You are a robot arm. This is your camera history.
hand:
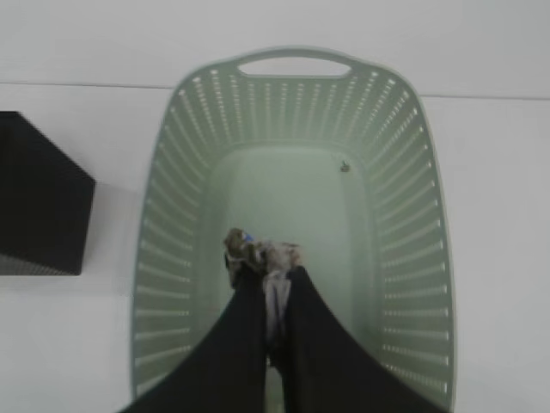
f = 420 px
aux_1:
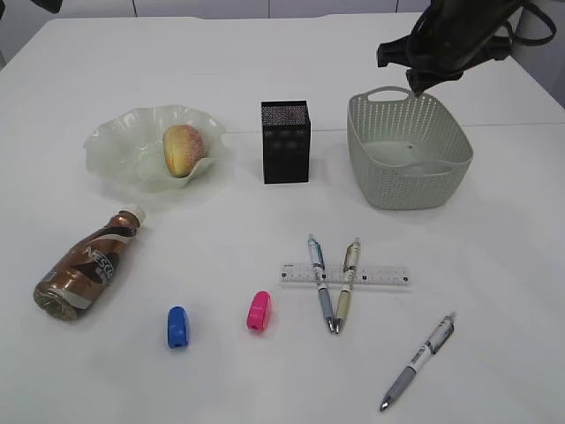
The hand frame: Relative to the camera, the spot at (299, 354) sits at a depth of 7.6 cm.
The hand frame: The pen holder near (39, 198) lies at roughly 23.3 cm from the camera.
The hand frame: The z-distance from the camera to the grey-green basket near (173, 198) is 25.4 cm.
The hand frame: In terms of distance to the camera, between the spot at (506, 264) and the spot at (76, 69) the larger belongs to the spot at (76, 69).
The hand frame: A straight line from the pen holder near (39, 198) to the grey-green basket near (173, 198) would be 7.1 cm long.
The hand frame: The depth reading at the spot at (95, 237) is 30.0 cm.
